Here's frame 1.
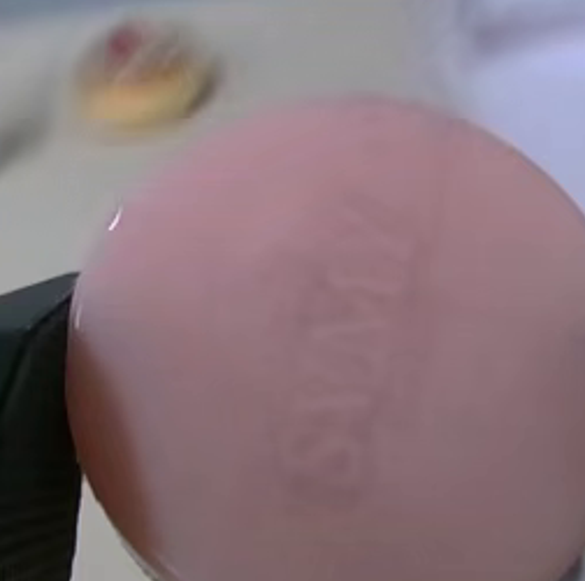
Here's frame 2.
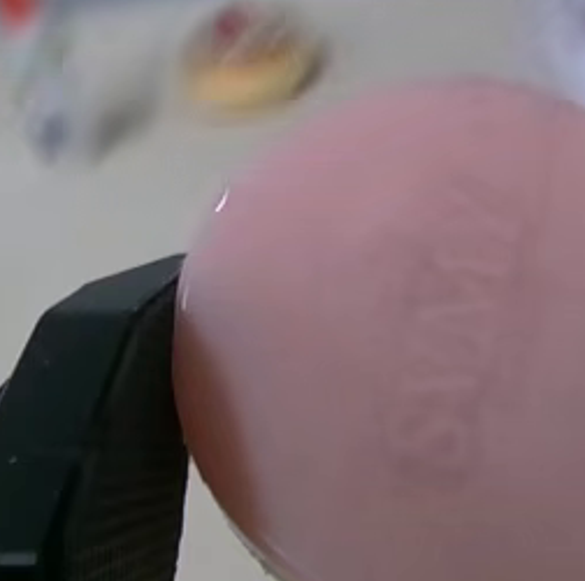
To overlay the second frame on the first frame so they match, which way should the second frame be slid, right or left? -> Left.
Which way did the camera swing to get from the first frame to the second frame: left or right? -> Left.
